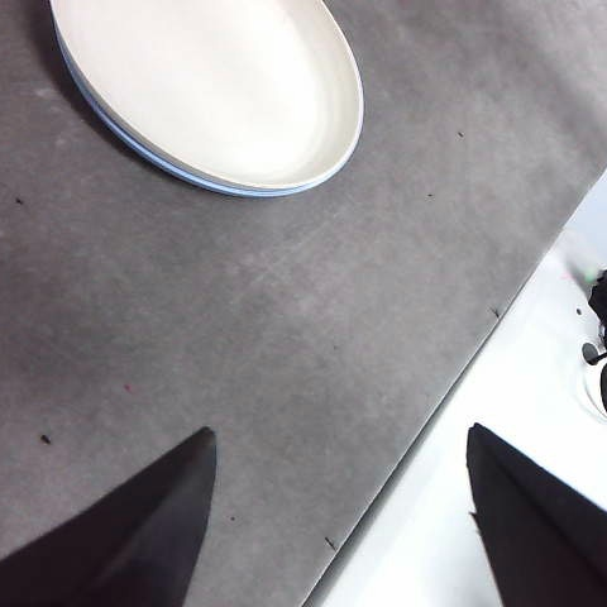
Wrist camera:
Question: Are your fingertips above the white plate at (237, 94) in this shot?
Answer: No

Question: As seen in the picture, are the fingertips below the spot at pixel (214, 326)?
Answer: Yes

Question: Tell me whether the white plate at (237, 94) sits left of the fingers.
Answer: Yes

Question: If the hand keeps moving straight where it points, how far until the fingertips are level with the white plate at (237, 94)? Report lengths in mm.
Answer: 300

